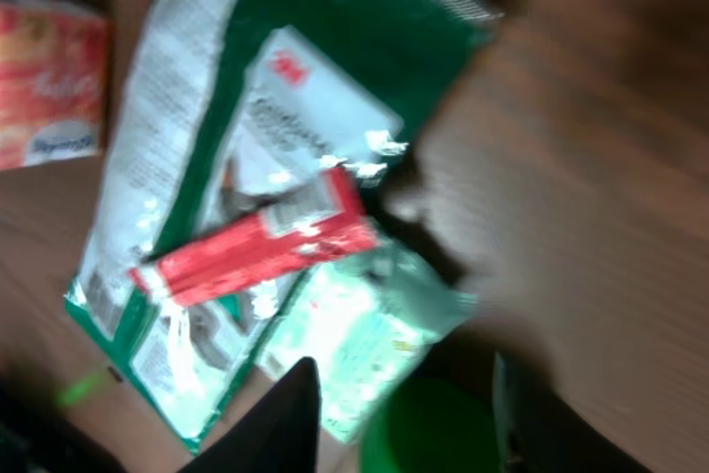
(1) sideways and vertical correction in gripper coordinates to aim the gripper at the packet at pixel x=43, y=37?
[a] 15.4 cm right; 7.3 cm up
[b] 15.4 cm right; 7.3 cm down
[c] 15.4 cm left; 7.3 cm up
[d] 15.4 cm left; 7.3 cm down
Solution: [c]
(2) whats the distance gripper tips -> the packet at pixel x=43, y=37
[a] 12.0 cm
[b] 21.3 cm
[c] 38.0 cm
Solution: [b]
